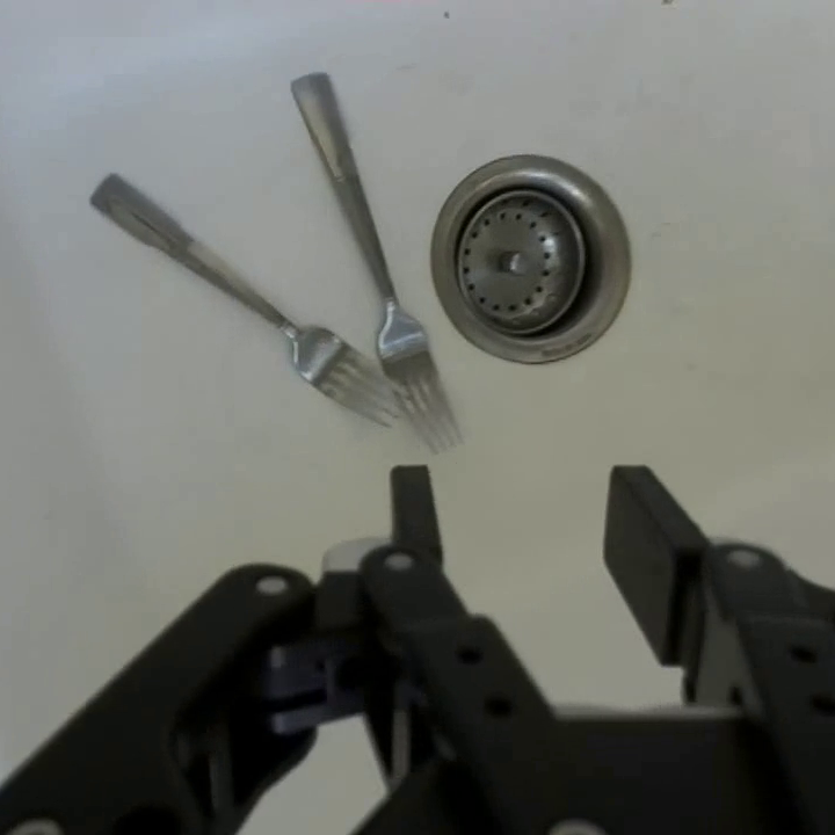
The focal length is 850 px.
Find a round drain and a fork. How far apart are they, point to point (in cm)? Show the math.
Round drain: at (531, 259), depth: about 47.7 cm
Fork: at (331, 363), depth: about 44.2 cm
Difference in the image plane: about 12.7 cm
Depth difference = 47.7 - 44.2 = 3.5 cm
Distance = sqrt(difference in the image plane^2 + depth difference^2) = sqrt(12.7^2 + 3.5^2) = 13.2 cm
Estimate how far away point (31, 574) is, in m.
0.393
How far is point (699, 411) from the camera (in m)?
0.476
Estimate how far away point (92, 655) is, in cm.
40.0
